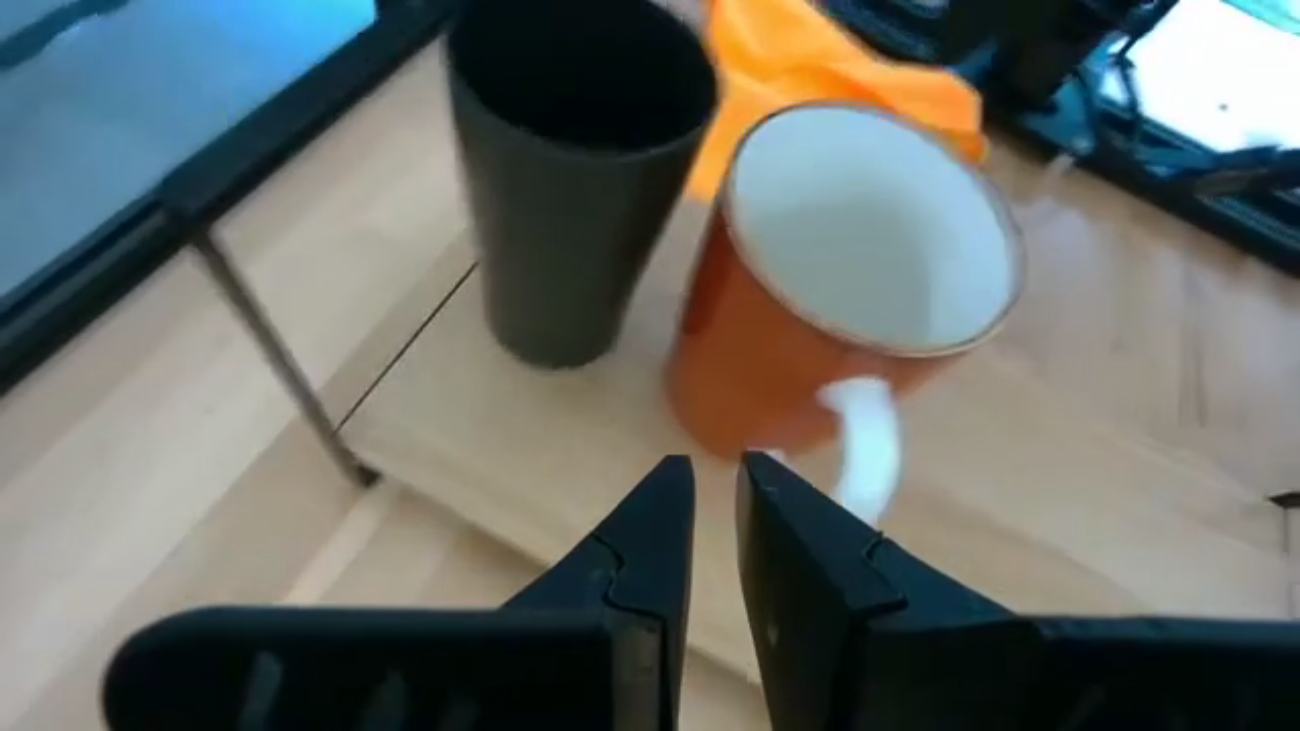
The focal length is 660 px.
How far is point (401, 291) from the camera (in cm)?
33.2
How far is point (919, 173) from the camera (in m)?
0.20
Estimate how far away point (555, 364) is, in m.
0.28
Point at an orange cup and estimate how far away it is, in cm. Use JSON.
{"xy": [860, 267], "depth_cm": 18.2}
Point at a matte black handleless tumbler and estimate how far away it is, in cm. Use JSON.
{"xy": [583, 82], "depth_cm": 22.0}
